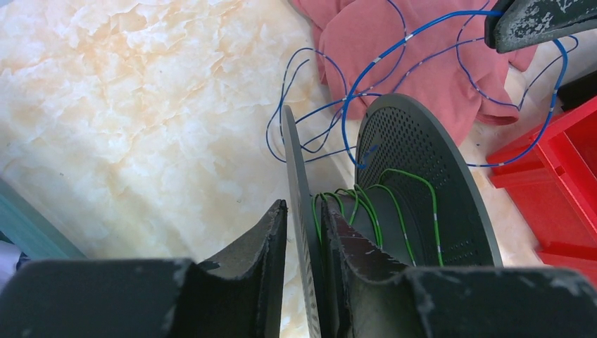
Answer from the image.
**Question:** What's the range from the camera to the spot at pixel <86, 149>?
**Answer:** About 29.5 centimeters.

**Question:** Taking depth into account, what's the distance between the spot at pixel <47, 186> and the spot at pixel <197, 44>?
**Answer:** About 20.1 centimeters.

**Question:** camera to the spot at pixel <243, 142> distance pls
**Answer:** About 30.9 centimeters.

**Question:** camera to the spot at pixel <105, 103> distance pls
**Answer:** About 30.4 centimeters.

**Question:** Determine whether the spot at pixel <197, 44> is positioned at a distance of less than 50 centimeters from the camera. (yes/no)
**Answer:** Yes.

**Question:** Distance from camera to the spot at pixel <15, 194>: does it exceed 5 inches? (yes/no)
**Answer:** Yes.

